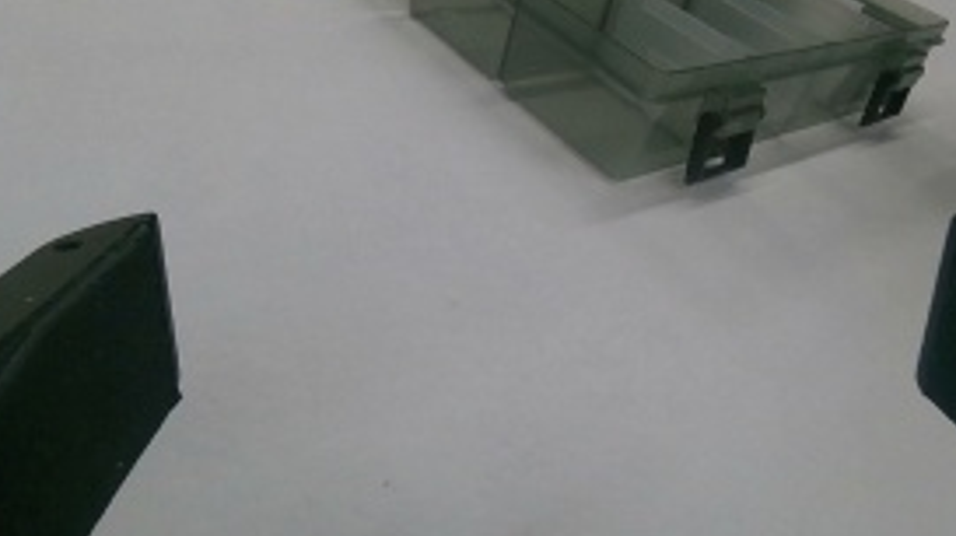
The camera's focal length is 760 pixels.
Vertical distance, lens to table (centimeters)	13.0
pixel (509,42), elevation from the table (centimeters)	2.0
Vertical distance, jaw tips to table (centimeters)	6.2
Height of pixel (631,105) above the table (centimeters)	2.8
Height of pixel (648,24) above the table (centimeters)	3.2
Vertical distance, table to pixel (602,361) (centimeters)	0.0
